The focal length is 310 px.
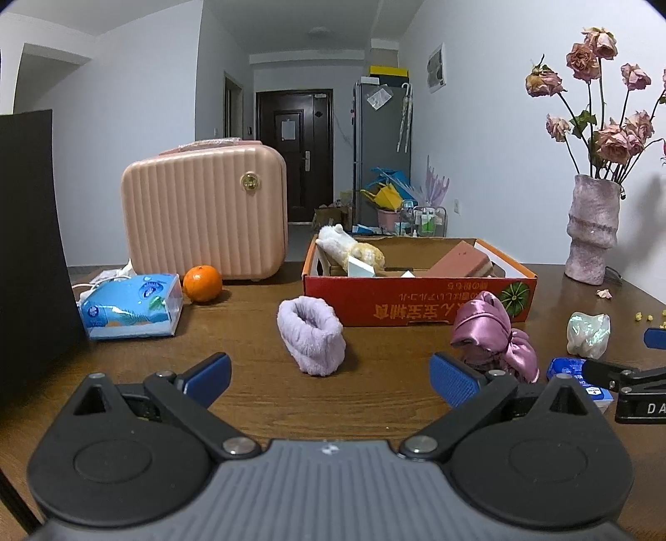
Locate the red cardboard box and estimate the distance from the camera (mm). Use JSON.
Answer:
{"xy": [416, 296], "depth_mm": 383}

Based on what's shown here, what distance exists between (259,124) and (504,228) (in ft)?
13.72

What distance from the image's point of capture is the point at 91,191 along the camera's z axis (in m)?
2.42

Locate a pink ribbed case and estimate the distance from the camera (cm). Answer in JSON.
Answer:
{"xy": [204, 212], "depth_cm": 48.4}

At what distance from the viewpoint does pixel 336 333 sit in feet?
0.98

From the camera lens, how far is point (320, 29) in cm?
294.8

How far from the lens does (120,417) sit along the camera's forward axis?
5.9 cm

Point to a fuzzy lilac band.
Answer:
(311,336)

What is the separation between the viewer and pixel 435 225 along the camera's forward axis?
1.97 meters

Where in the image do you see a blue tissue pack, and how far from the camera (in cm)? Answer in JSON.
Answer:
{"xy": [131, 306], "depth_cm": 34.3}

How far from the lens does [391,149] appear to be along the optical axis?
2.87 meters

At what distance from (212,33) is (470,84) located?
2547mm

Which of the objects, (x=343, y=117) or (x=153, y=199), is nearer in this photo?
(x=153, y=199)

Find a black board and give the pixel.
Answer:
[29, 250]

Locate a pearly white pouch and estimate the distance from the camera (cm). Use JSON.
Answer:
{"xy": [589, 333], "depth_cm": 28.0}

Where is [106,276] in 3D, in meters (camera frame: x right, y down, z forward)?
(-0.519, -0.006, 0.582)

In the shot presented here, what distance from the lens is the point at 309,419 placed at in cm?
25.2

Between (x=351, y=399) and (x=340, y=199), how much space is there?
15.373 ft

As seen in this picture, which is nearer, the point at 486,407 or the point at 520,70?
the point at 486,407

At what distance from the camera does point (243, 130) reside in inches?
148.08

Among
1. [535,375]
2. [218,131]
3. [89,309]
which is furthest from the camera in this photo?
[218,131]

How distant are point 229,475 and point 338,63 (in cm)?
510.0

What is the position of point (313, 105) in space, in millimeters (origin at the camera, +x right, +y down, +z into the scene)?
(-279, -2637, 4241)
